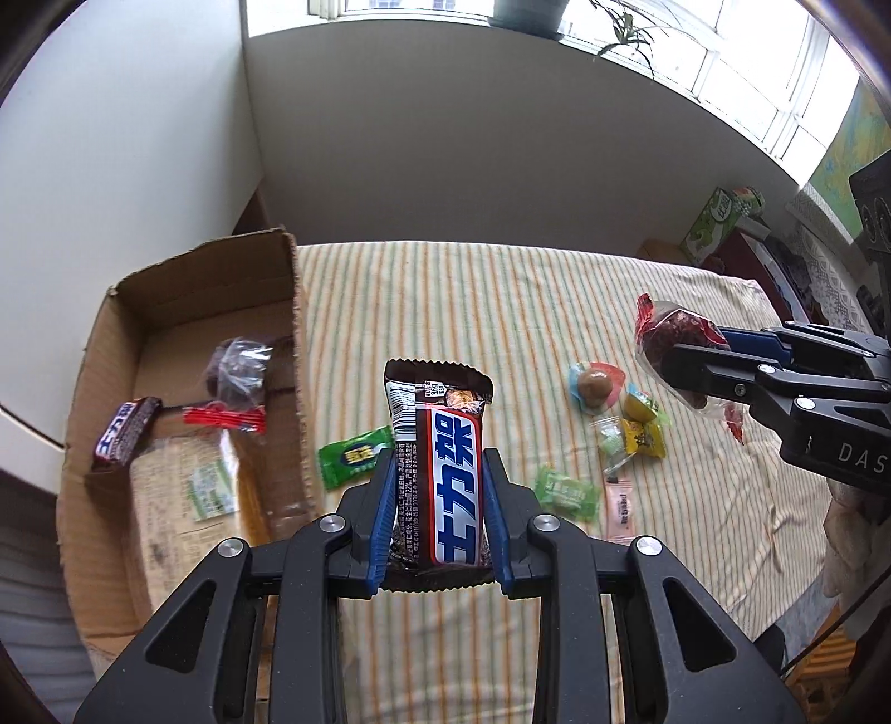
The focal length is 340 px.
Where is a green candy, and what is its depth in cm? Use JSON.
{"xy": [354, 457], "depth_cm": 18.6}
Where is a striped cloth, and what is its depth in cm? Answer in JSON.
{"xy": [502, 312], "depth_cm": 25.5}
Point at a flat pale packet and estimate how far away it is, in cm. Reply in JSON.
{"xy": [184, 496], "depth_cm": 12.9}
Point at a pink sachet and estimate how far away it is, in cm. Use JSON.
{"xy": [621, 510], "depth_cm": 18.3}
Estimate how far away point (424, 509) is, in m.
0.098
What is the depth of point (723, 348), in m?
0.110
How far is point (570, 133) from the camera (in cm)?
52.7
